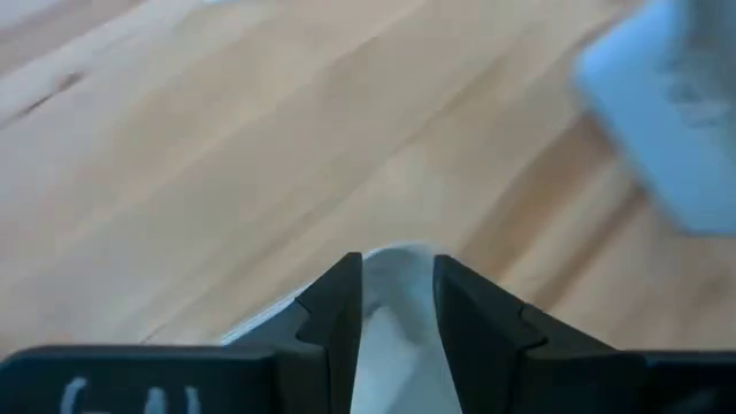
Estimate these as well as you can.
Any idea how far the spot at pixel x=192, y=274 is from the spot at pixel x=482, y=238, in meters? Tell me briefly.
Answer:
Roughly 0.180 meters in a straight line.
Estimate how far from the lens the spot at pixel x=552, y=27 is. In meters, please. Answer in a sentence.
Answer:
The depth is 0.286 meters.
What depth would a depth sensor at the camera report for the spot at pixel x=192, y=274, in meters? Tell me briefly.
Answer:
Depth: 0.202 meters.
Taking depth into account, what's the distance between the spot at pixel x=493, y=250 and the spot at pixel x=531, y=191, in meters? Tell me briefly.
Answer:
0.053 meters or so.
